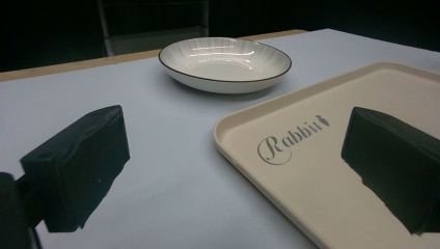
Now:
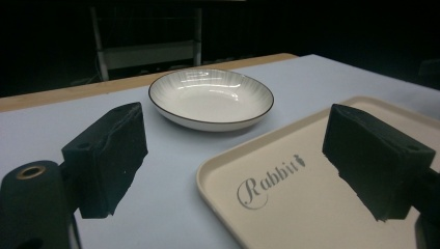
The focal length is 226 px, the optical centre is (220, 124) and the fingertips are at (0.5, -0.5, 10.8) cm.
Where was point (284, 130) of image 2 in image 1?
[304, 92]
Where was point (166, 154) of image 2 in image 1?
[179, 116]
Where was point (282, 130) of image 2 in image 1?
[301, 92]
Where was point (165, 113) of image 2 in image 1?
[176, 74]
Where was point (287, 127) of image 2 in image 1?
[307, 89]
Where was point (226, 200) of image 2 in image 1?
[247, 156]
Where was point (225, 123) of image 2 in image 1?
[241, 82]
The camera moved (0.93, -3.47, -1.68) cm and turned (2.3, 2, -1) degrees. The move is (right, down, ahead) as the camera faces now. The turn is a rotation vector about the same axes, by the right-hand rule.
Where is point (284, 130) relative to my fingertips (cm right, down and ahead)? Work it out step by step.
Same point in image 1: (304, 92)
Lens distortion: small
Corrected for the turn = (304, 92) rotated by (-2.3, -2, 1) degrees = (295, 103)
Shift in y = 103 − 130 = -27 px
Pixels from centre = 103 − 124 = -21 px
Depth = (focal length × move down − pixels from centre × move ahead) ÷ shift = (226 × (-3.47) − (-21) × (-1.68)) ÷ (-27) = (-784.22 − 35.28) ÷ (-27) = -819.5 ÷ (-27) = 30.4 cm
Right of the camera ≈ 8.7 cm
Down from the camera ≈ 0.7 cm
From the fingertips = (right, down, depth) − fingertips = (8.7, 0.7, 30.4) − (0.5, -0.5, 10.8) = (8.2, 1.2, 19.6) cm
Between the fingers? no
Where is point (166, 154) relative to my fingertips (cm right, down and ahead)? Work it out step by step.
Same point in image 1: (179, 116)
Lens distortion: small
Corrected for the turn = (179, 116) rotated by (-2.3, -2, 1) degrees = (171, 124)
Shift in y = 124 − 154 = -30 px
Pixels from centre = 124 − 124 = 0 px
Depth = (focal length × move down − pixels from centre × move ahead) ÷ shift = (226 × (-3.47) − 0 × (-1.68)) ÷ (-30) = (-784.22 − 0) ÷ (-30) = -784.22 ÷ (-30) = 26.1 cm
Right of the camera = (x − centre x) × depth ÷ focal length = (166 − 220) × 26.1 ÷ 226 = -6.2 cm
Down from the camera = (y − centre y) × depth ÷ focal length = (154 − 124) × 26.1 ÷ 226 = 3.5 cm
From the fingertips = (right, down, depth) − fingertips = (-6.2, 3.5, 26.1) − (0.5, -0.5, 10.8) = (-6.7, 4.0, 15.3) cm
Between the fingers? no
